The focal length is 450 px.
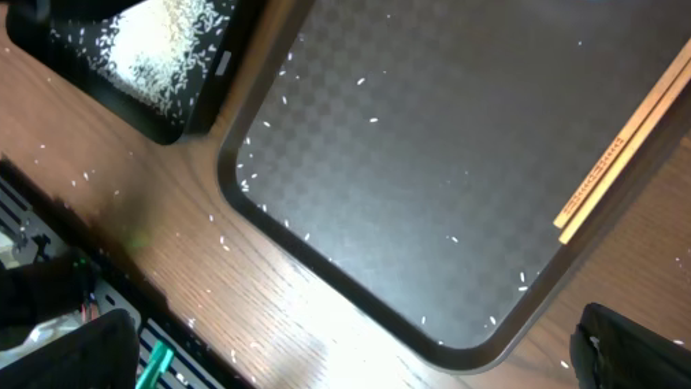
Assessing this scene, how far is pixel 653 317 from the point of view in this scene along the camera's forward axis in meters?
0.306

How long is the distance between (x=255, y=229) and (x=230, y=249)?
0.041 metres

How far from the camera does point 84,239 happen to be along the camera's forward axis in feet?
1.668

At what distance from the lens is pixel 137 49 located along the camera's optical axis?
0.452m

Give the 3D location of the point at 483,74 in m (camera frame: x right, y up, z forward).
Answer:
(0.104, 0.090, 0.331)

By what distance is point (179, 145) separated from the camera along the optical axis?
0.447 m

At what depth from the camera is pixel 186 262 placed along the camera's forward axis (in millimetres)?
457

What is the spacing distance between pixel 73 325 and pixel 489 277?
43.5 centimetres

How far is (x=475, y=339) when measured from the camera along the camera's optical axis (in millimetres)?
351

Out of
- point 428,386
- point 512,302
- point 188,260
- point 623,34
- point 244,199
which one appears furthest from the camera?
point 188,260

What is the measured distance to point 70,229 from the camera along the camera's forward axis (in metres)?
0.513

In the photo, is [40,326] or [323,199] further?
[40,326]

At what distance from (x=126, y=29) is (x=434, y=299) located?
405 mm

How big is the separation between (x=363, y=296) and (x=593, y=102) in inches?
9.15

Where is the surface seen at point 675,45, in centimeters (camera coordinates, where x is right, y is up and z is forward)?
(21.6, 9.7, 28.5)

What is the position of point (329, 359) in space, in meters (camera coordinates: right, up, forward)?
(-0.015, -0.149, 0.405)

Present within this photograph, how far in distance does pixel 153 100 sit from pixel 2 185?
0.786ft

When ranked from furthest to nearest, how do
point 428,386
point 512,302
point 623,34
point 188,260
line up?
1. point 188,260
2. point 428,386
3. point 512,302
4. point 623,34

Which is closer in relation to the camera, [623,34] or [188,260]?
[623,34]

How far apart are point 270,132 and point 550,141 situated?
0.768 feet

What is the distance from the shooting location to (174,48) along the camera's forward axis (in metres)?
0.435

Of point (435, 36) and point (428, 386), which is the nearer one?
point (435, 36)

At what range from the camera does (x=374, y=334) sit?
387mm
